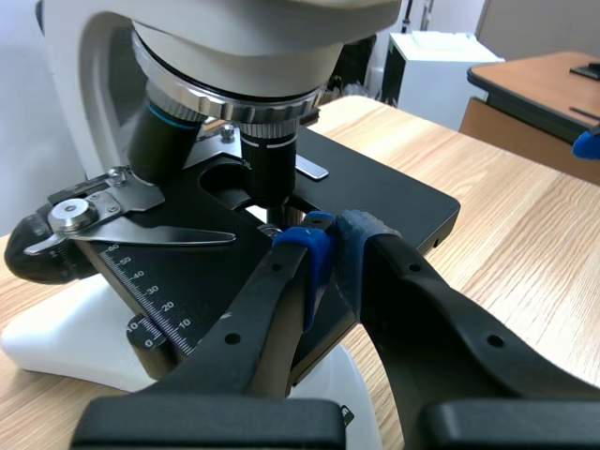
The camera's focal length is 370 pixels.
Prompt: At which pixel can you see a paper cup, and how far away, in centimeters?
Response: I can't tell, because I don't see any paper cup.

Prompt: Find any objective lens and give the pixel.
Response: (273, 172)

